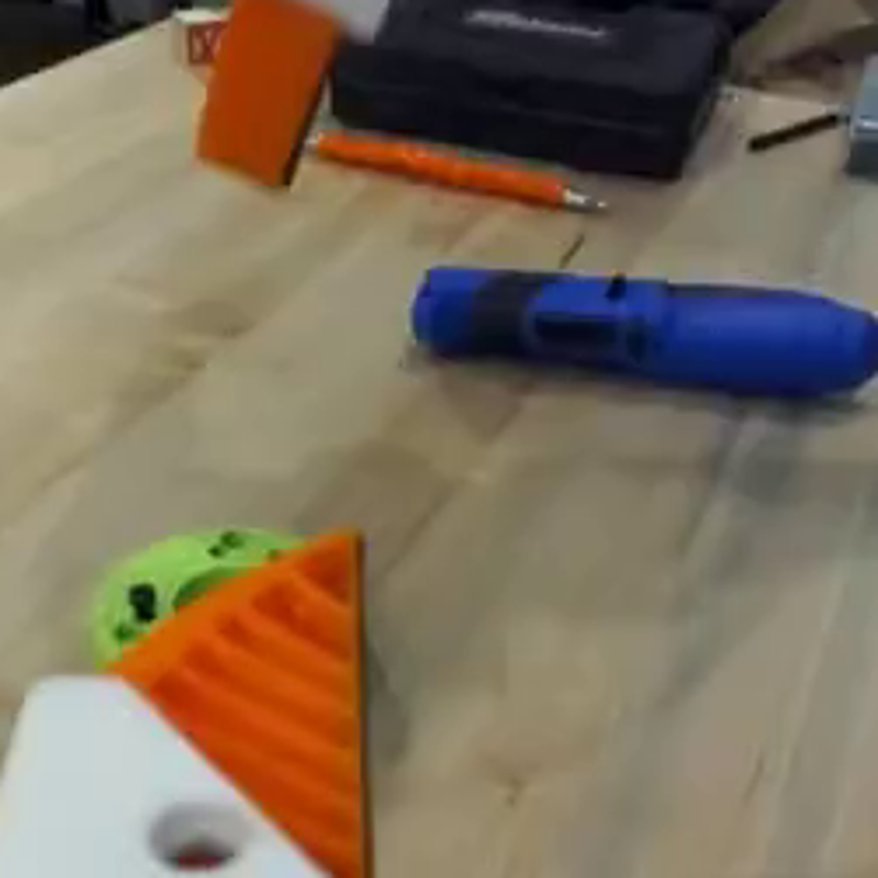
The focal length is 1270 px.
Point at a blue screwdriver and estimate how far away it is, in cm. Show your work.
Pixel: (659, 323)
Edge pixels: (655, 382), (663, 281)
Span in pixels = √((663 - 655)² + (382 - 281)²) = 101 px
True span ≈ 4.4 cm
Depth = focal length × true span / span in pixels = 1270 × 4.4 / 101 = 55.3 cm
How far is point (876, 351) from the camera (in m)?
0.55
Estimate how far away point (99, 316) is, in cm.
60.7
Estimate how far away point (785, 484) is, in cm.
51.9
